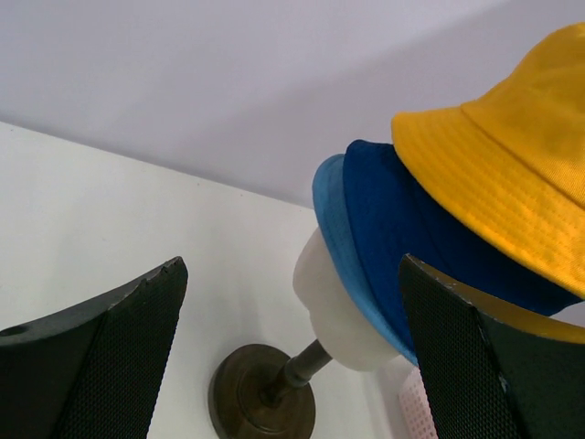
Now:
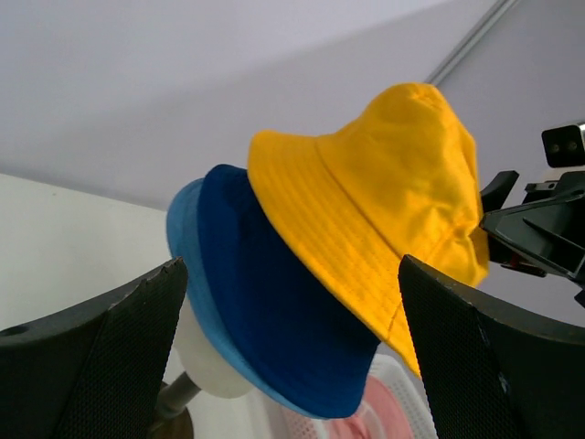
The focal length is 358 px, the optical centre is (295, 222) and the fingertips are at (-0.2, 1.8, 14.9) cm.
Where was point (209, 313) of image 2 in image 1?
[354, 276]
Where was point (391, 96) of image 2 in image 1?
[553, 41]
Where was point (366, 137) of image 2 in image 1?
[525, 89]
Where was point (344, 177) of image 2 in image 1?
[504, 136]
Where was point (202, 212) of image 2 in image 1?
[347, 179]
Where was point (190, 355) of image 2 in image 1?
[326, 321]
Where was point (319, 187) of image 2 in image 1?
[477, 152]
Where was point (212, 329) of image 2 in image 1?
[357, 292]
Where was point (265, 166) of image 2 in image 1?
[413, 142]
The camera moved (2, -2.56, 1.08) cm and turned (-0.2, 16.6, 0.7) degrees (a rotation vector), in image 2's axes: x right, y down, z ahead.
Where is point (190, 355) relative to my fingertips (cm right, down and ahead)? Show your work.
Match in image 1: (326, 321)
Lens distortion: small
With the camera's turn undone = (326, 321) rotated by (0.2, -16.6, -0.7) degrees = (222, 322)
Parallax in y = 322 − 355 = -33 px
Pixels from centre = 322 − 222 = 100 px
Depth = (focal length × move down − pixels from centre × move ahead) / parallax = (358 × (-2.56) − 100 × 1.08) / (-33) = (-916.48 − 108) / (-33) = -1024.48 / (-33) = 31.0 cm
Right of the camera = (x − centre x) × depth / focal length = (190 − 295) × 31.0 / 358 = -9.1 cm
Down from the camera = (y − centre y) × depth / focal length = (355 − 222) × 31.0 / 358 = 11.5 cm
From the fingertips = (right, down, depth) − fingertips = (-9.1, 11.5, 31.0) − (-0.2, 1.8, 14.9) = (-8.9, 9.7, 16.1) cm
Is that point where the fingertips would close? no
